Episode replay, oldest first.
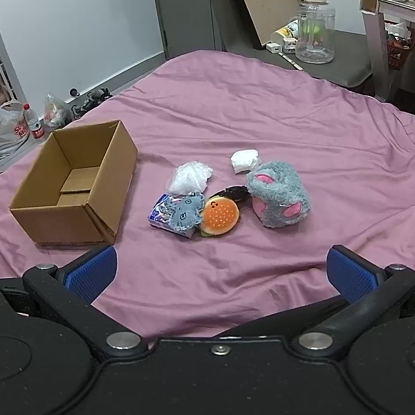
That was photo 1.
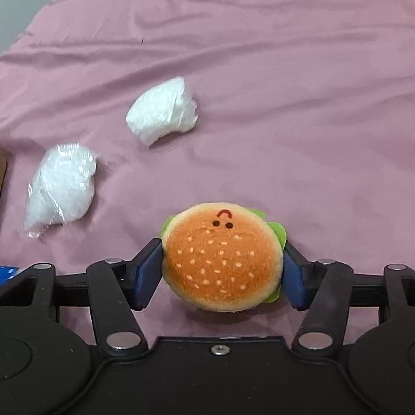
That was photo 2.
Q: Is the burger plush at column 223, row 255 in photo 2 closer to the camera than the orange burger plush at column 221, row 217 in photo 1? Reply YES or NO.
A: YES
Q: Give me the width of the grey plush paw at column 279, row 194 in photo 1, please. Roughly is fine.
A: ~75 millimeters
